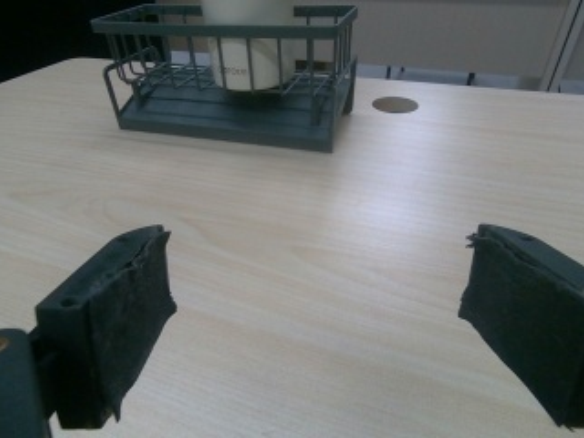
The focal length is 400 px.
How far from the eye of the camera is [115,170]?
0.347 m

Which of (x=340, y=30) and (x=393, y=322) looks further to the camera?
(x=340, y=30)

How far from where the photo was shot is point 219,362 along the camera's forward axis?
0.636ft

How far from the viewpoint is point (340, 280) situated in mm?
235

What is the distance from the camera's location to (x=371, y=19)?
1495 millimetres

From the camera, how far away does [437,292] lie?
22.6 centimetres

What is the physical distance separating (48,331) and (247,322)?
0.511 feet

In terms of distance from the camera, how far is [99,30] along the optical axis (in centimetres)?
36.6

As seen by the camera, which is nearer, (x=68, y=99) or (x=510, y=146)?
(x=510, y=146)

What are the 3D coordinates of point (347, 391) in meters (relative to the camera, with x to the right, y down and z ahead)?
(0.025, 0.078, 0.181)

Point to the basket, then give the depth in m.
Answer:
[232,114], 0.392 m

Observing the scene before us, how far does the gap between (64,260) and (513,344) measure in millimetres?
261

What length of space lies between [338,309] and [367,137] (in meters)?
0.214

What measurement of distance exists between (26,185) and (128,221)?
0.122 m

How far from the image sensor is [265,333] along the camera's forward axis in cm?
20.7

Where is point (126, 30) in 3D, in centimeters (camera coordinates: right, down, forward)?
(-15.2, -17.3, 35.8)

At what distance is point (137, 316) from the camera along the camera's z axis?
80 mm

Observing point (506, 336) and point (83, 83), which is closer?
point (506, 336)
